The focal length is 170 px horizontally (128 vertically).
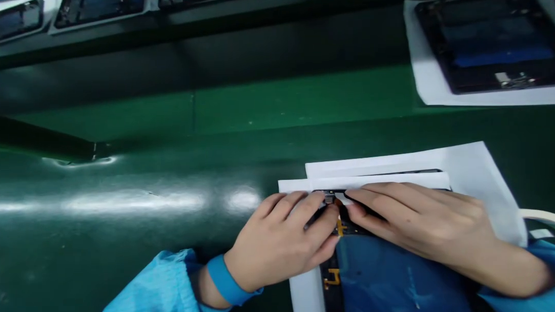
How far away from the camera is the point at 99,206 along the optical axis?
20.9 centimetres

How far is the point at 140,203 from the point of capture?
0.213 meters

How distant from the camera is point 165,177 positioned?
230 mm

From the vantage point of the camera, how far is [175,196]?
22.0 cm

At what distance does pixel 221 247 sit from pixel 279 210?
0.113 meters

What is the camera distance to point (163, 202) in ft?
0.710

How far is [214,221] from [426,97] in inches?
14.95

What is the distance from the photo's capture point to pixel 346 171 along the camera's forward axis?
0.236 m

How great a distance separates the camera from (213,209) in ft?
0.703

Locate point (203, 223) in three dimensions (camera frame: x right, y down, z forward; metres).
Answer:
(-0.102, 0.124, 0.207)

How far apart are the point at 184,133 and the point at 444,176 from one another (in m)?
0.364

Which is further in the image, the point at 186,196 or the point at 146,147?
the point at 146,147

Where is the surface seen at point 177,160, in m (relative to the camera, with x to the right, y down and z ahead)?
(-0.159, 0.009, 0.238)

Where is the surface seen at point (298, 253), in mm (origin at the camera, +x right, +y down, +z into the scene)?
(19, 121, 152)

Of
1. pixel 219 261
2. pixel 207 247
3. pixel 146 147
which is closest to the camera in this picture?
pixel 219 261

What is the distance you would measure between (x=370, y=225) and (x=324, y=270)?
87 mm

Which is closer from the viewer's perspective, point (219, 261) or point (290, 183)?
point (219, 261)

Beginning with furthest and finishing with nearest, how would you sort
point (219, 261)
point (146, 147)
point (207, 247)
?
1. point (146, 147)
2. point (207, 247)
3. point (219, 261)

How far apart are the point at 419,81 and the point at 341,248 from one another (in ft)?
1.102

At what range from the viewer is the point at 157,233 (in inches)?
7.87

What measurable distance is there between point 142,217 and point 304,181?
0.247 meters

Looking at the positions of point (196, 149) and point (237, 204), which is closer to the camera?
point (237, 204)

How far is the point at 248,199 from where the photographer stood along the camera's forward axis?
0.729 feet
